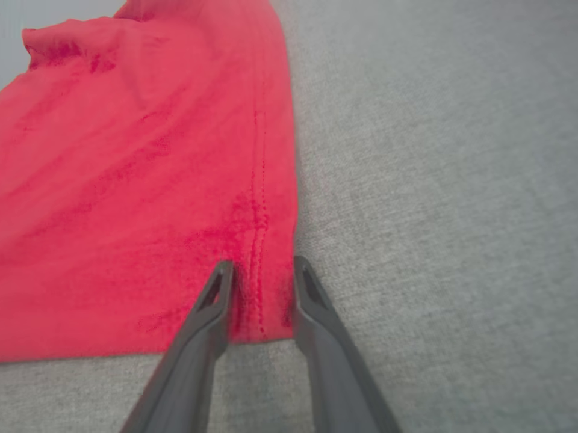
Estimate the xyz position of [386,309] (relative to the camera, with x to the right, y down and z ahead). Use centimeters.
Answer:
(2.8, 2.7, 8.7)

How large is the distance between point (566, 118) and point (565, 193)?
2.8cm

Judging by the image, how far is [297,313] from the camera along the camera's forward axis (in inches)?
3.08

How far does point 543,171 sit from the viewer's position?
9.4 centimetres

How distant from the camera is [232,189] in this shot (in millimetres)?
115

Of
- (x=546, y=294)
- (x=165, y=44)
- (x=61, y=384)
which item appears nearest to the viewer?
(x=546, y=294)

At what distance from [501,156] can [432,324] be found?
58mm

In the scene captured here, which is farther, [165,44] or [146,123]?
[165,44]

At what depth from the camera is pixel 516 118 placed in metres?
0.10

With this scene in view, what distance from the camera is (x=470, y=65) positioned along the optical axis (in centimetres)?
12.1

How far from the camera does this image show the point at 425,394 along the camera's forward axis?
7.5cm

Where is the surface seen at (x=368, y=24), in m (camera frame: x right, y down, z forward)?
(0.037, -0.091, 0.151)

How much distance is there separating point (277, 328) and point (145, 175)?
93 mm

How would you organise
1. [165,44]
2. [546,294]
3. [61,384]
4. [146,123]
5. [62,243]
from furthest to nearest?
[165,44], [146,123], [62,243], [61,384], [546,294]

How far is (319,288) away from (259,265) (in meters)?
0.02

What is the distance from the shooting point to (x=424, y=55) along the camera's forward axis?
130 mm

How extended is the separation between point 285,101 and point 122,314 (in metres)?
0.11

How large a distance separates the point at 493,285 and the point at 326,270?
0.04m

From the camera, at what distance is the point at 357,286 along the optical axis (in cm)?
9.1

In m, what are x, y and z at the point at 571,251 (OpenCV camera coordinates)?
(0.074, 0.009, 0.082)

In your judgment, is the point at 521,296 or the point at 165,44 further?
the point at 165,44

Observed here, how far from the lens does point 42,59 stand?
0.767 feet
